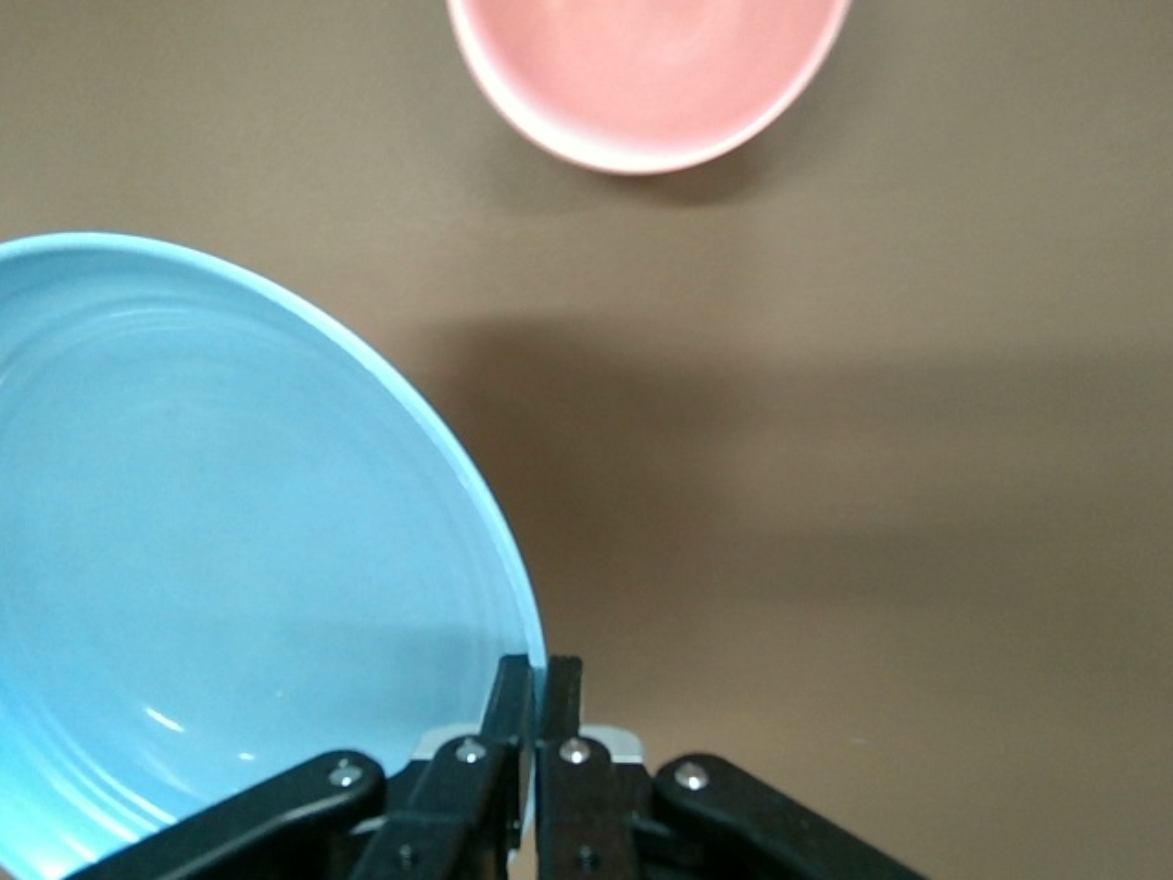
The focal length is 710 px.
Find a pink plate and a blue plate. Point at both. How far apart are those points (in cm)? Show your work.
Pink plate: pixel (625, 87), depth ≈ 28.7 cm
Blue plate: pixel (263, 572), depth ≈ 17.8 cm
Offset in the image plane ≈ 20.2 cm
Depth offset = 28.7 - 17.8 = 10.9 cm
Straight-line distance = sqrt(offset in the image plane^2 + depth offset^2) = sqrt(20.2^2 + 10.9^2) = 23.0 cm
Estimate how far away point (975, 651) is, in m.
0.33
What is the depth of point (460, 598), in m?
0.17
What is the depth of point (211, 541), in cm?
17.7
